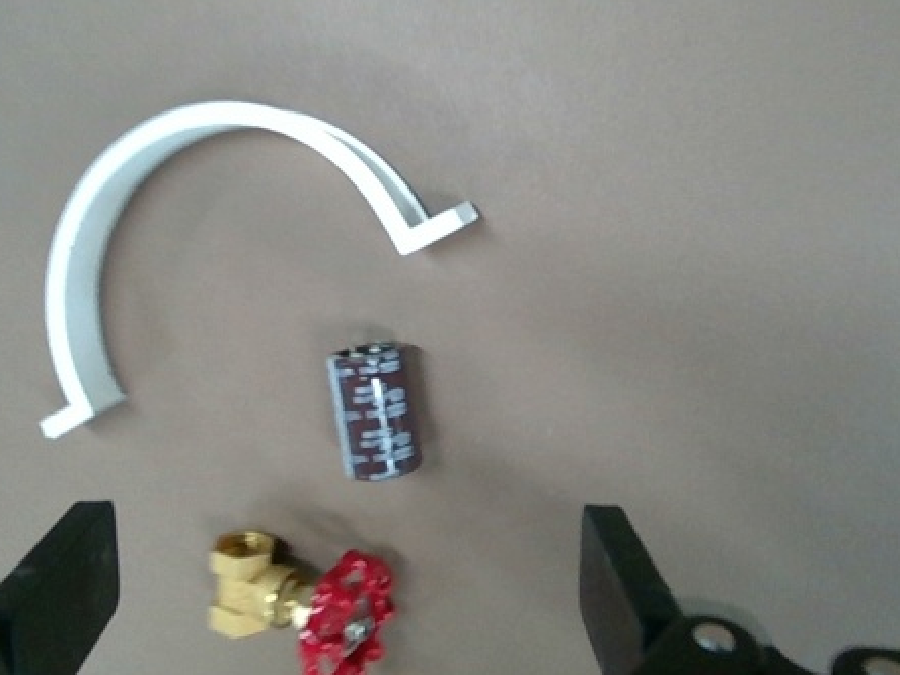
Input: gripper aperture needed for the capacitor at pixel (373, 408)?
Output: Something like 2.8 centimetres.
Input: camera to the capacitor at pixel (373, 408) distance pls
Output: I'd say 28.4 centimetres.
